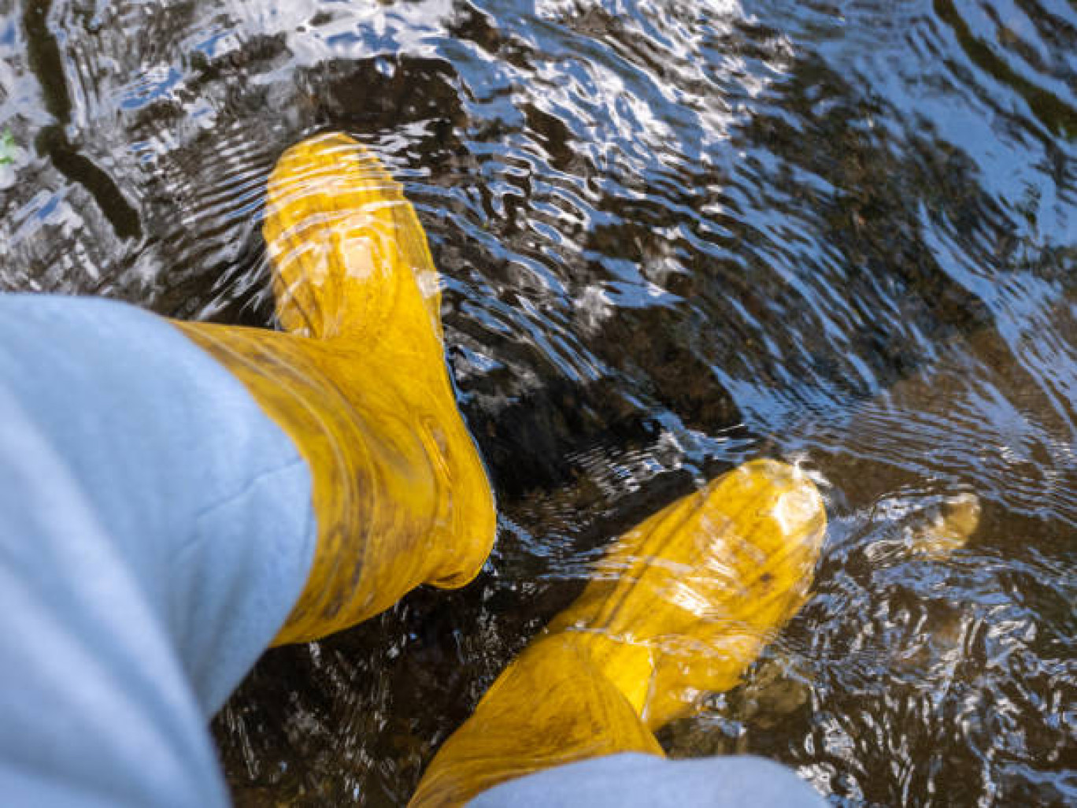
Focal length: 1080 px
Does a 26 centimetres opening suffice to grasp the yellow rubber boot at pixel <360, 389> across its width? Yes.
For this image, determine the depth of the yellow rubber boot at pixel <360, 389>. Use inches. 23.5
